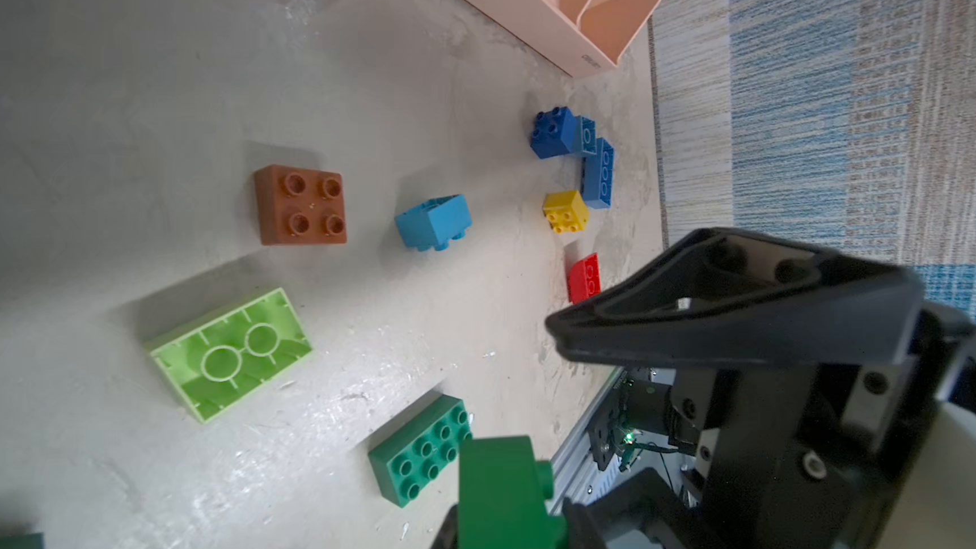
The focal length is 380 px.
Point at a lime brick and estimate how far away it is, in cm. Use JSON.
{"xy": [227, 353], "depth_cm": 14.6}
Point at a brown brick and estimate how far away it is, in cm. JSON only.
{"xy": [300, 204], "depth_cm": 16.8}
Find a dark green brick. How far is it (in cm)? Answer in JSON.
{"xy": [504, 523], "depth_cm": 7.9}
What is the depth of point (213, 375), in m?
0.142
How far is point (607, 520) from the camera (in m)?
0.156
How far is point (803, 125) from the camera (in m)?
0.543
